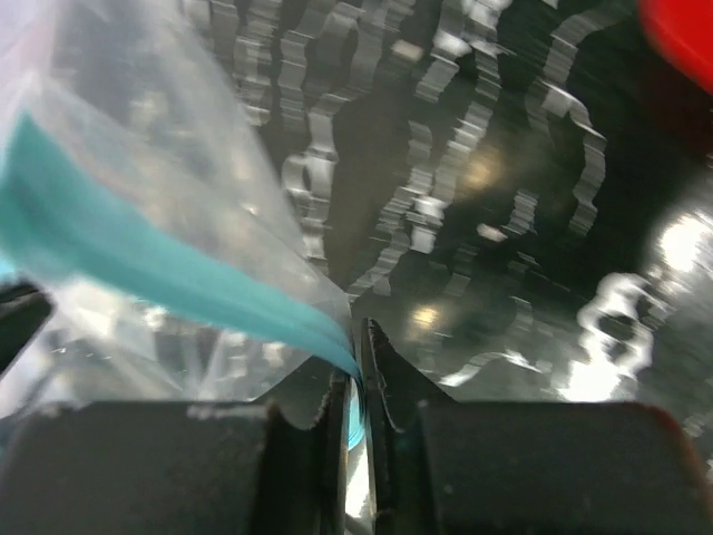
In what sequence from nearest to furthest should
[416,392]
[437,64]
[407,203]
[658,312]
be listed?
[416,392]
[658,312]
[437,64]
[407,203]

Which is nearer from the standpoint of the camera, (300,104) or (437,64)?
(437,64)

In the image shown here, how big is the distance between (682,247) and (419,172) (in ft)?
0.36

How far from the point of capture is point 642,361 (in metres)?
0.17

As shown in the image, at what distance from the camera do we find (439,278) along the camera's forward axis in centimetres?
21.1

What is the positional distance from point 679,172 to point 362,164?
0.13 m

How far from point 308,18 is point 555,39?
12.4cm

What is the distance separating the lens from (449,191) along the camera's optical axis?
0.20 meters

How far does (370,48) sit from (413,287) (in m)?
0.12

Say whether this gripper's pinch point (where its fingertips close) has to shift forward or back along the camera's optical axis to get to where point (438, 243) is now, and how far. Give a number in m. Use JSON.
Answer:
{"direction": "forward", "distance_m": 0.059}

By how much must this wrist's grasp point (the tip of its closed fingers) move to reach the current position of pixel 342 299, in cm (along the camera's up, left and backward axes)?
(0.4, 0.8, -9.5)

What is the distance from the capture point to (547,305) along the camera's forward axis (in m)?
0.19

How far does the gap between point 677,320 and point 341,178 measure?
16.1cm

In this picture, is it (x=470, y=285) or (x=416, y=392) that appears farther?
(x=470, y=285)

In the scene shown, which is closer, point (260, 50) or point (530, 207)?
point (530, 207)

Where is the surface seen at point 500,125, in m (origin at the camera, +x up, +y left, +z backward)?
(0.062, -0.059, -0.184)

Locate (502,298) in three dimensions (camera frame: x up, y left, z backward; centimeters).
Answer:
(-1.2, -6.4, -19.6)

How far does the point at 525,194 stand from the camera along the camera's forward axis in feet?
0.60

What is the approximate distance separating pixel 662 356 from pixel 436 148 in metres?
0.13

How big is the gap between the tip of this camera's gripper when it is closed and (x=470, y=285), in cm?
7.7

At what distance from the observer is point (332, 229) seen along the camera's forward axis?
0.24 m

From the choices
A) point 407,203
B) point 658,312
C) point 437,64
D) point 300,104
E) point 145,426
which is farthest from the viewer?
point 300,104

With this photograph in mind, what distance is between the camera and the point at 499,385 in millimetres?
205

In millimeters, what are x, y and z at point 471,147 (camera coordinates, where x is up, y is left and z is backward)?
(55, -49, -192)

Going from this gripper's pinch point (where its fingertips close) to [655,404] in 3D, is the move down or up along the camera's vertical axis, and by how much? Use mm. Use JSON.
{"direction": "down", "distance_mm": 33}

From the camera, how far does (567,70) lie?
16.7cm

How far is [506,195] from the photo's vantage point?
18.8 cm
